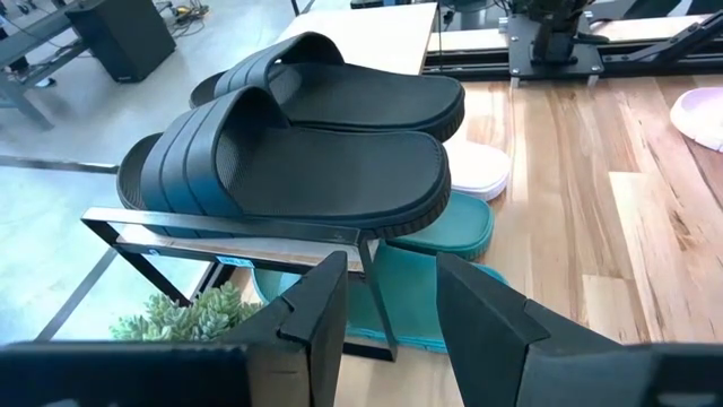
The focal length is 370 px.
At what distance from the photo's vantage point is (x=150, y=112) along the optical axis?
2.88 metres

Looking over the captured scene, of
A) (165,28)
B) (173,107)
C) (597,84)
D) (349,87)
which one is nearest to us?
(349,87)

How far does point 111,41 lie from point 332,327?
3869 millimetres

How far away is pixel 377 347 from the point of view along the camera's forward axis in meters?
0.32

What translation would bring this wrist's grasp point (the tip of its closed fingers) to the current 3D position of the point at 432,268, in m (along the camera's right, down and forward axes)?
(0.053, 0.039, 0.233)

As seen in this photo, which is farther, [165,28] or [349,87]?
[165,28]

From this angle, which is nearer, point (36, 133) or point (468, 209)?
point (468, 209)

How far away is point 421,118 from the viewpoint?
0.846 ft

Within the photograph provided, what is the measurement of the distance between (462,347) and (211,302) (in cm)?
21.3

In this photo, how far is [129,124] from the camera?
2802mm

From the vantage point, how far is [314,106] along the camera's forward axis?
29.9cm

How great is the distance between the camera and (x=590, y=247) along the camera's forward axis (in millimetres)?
354

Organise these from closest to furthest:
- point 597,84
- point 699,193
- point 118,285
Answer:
point 699,193, point 597,84, point 118,285

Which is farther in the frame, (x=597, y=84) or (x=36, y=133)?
(x=36, y=133)

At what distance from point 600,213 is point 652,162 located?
0.348ft

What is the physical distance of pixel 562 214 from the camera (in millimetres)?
386

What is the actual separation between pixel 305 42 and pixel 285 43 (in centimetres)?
3.0

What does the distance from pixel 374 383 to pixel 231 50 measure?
12.256 ft

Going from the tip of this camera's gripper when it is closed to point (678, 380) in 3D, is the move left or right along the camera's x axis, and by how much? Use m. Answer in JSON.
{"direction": "right", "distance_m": 0.022}

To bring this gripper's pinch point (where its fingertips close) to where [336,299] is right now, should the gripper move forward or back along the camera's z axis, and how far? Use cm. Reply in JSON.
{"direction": "back", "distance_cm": 3.0}

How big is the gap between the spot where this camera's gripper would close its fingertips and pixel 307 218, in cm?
11.4

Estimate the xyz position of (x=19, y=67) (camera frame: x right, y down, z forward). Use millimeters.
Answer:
(-2875, -1162, 3026)

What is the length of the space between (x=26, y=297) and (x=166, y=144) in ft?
7.54

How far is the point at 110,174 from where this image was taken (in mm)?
2478

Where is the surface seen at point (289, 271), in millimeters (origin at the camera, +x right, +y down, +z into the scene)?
(-49, 43, 242)

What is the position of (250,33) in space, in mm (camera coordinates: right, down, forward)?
(-1139, -1727, 3627)

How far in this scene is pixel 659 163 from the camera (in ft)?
1.34
